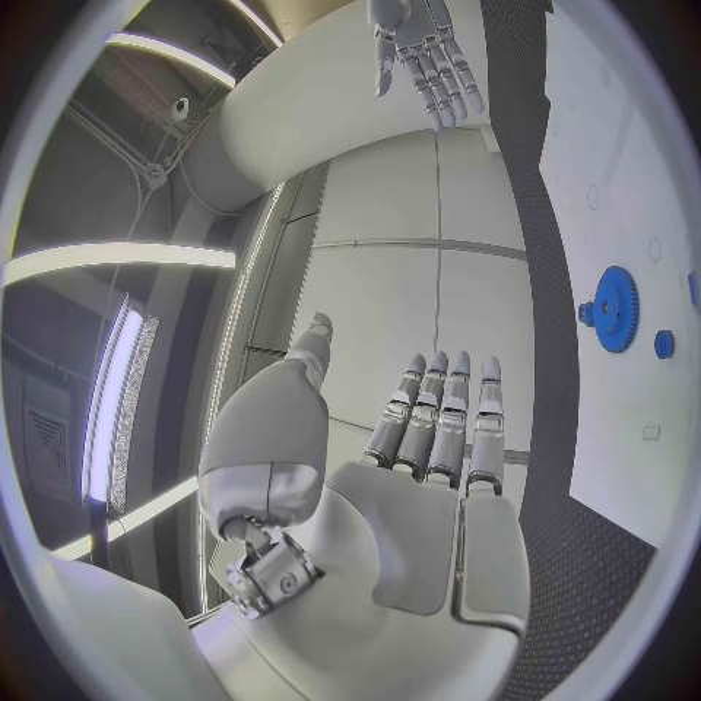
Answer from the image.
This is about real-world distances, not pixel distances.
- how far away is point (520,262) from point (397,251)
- 68.7 cm
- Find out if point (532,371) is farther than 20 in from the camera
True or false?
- True
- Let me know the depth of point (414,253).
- 103.7 cm
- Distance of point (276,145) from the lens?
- 102.9 cm
